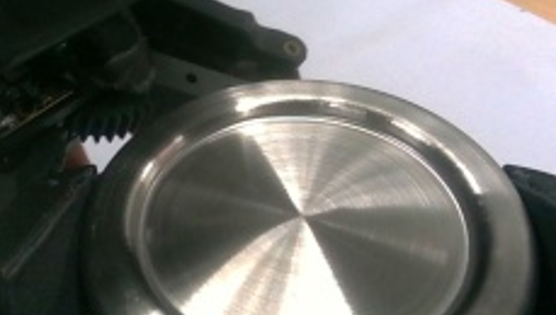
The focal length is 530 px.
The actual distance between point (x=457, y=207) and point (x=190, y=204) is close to 4.1 cm.
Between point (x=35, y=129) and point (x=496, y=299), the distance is 8.9 cm.
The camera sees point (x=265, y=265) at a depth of 7.5 cm.
